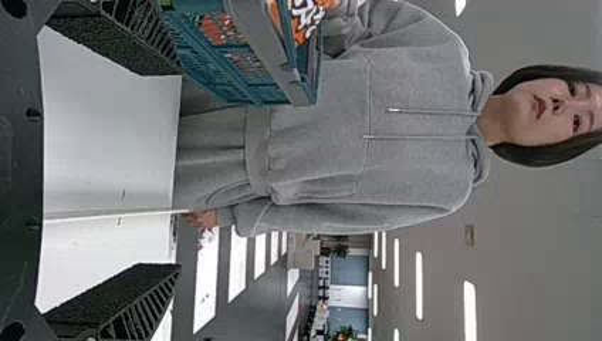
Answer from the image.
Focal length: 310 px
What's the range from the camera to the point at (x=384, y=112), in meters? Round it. 0.6 meters.
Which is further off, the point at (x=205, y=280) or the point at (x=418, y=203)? The point at (x=205, y=280).
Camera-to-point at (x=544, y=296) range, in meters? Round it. 2.4 meters.
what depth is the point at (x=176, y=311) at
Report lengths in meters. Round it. 2.1 meters.
